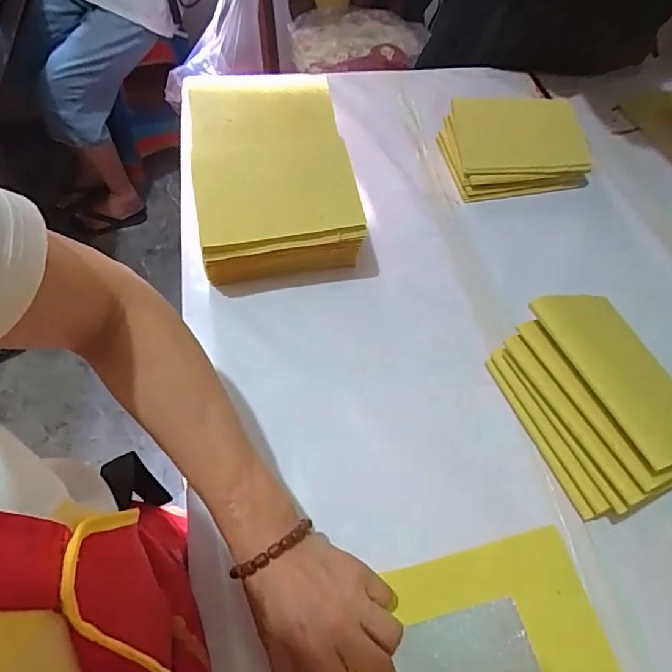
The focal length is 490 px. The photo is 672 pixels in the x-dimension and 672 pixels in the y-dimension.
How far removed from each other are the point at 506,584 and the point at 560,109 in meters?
0.551

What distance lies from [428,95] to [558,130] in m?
0.211

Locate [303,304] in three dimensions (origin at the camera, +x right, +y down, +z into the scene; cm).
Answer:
(-3.4, -3.3, 50.7)

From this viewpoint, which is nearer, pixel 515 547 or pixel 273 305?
pixel 515 547

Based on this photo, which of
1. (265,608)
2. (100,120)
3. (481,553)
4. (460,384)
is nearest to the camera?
(265,608)

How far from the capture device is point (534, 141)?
600 mm

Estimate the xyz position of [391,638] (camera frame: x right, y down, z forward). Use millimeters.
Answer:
(36, 196, 315)

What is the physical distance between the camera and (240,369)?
1.579 ft

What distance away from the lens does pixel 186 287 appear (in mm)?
519

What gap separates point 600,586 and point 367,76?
28.32 inches

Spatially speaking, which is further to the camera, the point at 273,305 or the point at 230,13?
the point at 230,13

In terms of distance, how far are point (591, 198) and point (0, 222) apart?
622 millimetres

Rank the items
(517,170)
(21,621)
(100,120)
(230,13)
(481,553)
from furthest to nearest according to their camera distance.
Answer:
1. (100,120)
2. (230,13)
3. (517,170)
4. (481,553)
5. (21,621)

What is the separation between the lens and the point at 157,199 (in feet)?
6.264

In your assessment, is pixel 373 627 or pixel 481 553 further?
pixel 481 553

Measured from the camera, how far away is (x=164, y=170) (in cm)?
187.2

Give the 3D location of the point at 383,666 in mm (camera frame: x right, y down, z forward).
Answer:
(30, 207, 304)

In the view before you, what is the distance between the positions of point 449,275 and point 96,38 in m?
1.356

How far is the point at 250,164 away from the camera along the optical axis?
51.4 cm

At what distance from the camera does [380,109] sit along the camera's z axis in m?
0.691

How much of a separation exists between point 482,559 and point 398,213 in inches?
15.60

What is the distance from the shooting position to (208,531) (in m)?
0.382

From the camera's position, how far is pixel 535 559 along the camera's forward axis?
0.384 m
